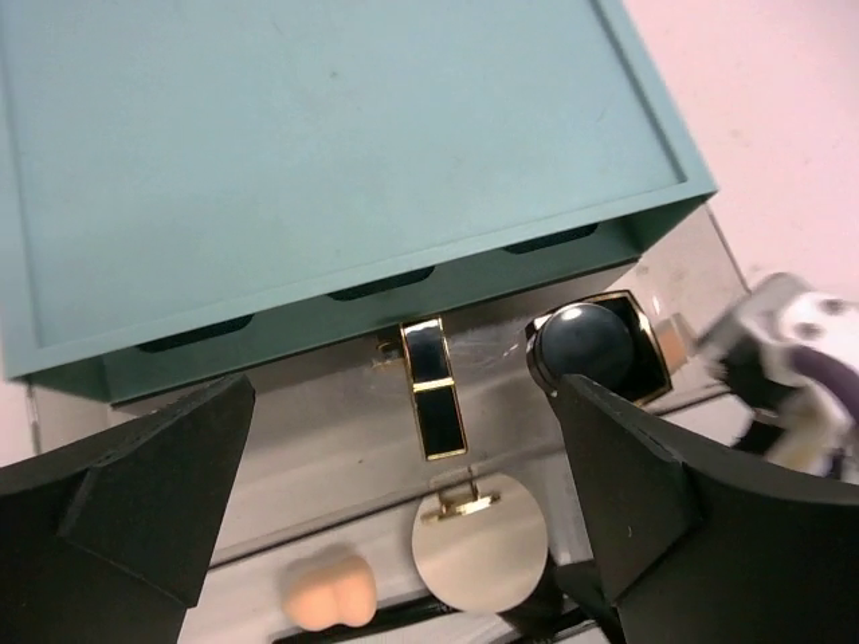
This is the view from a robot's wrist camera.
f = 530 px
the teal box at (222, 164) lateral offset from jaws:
3.6 inches to the left.
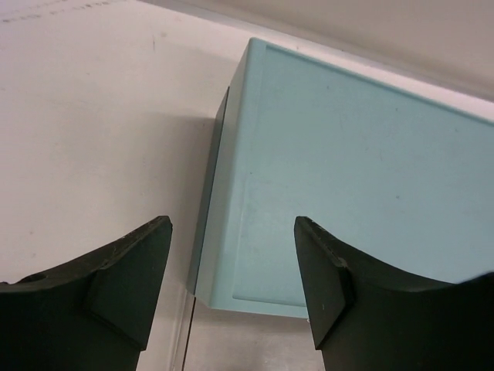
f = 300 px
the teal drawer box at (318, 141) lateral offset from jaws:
2.7 inches to the right.
